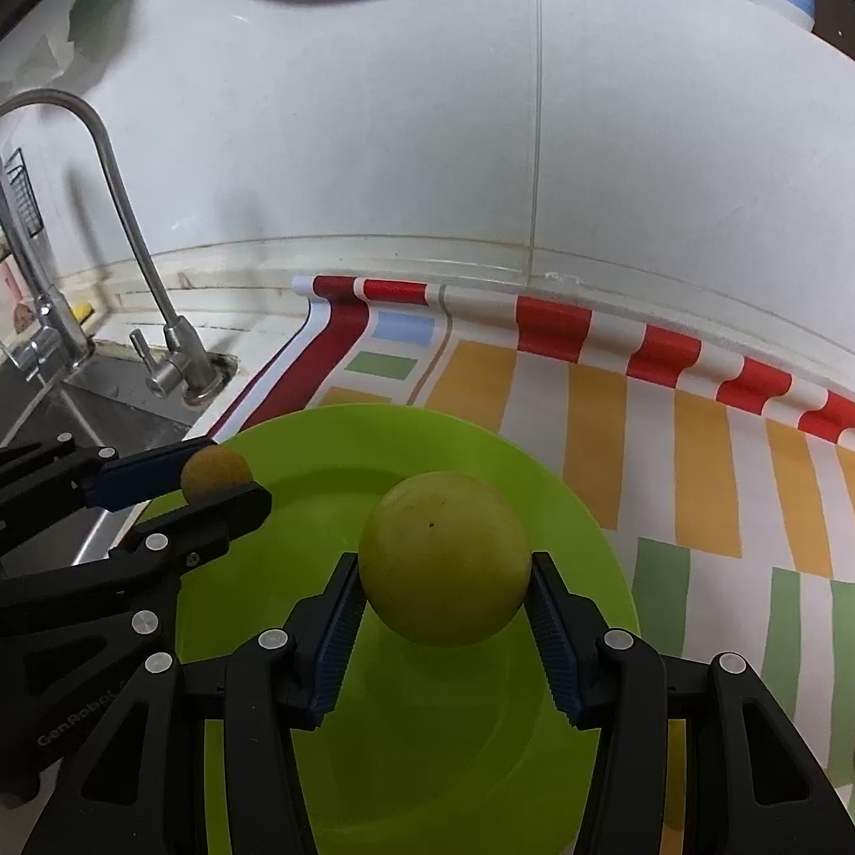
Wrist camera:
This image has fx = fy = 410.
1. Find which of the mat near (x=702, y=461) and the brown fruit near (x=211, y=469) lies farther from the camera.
mat
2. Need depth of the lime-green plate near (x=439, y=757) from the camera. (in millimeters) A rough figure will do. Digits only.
110
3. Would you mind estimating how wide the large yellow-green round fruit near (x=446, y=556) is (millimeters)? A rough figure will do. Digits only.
44
